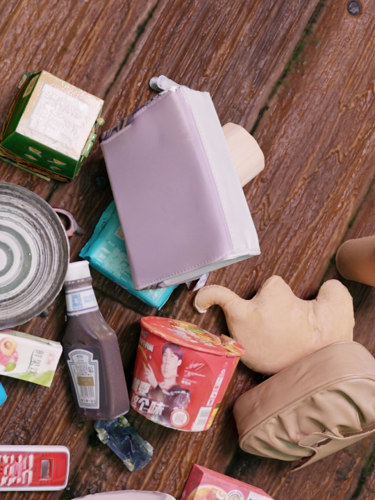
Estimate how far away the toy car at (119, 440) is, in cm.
82.7
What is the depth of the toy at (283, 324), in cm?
86.2
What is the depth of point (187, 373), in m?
0.744
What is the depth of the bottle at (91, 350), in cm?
79.2
